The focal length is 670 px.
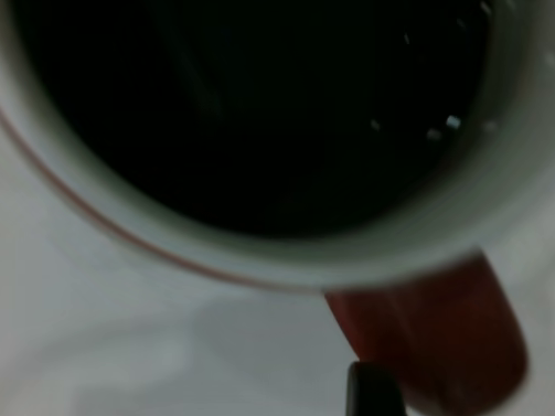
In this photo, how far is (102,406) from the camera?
173mm

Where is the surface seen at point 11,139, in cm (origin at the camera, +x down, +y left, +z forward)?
(-1.7, 6.4, 16.2)

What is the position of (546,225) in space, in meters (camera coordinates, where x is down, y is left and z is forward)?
(0.005, -0.076, 0.196)

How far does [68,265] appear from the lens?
0.168m

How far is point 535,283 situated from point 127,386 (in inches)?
4.66

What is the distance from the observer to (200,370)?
17.8 centimetres

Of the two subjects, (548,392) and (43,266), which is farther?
(548,392)

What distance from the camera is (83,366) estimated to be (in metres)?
0.171

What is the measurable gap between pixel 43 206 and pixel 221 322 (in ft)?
0.179

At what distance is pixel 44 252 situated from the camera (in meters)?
0.166

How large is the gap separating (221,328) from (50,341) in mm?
44

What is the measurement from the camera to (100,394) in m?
0.173

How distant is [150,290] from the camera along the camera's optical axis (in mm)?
173

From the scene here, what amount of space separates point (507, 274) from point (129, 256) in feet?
0.348

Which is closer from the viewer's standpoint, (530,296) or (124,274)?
(124,274)

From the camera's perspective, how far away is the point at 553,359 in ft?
0.659

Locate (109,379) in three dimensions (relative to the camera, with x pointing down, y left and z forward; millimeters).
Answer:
(45, 44, 173)

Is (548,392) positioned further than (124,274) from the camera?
Yes

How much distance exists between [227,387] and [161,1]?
101 mm

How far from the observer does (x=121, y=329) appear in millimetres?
172
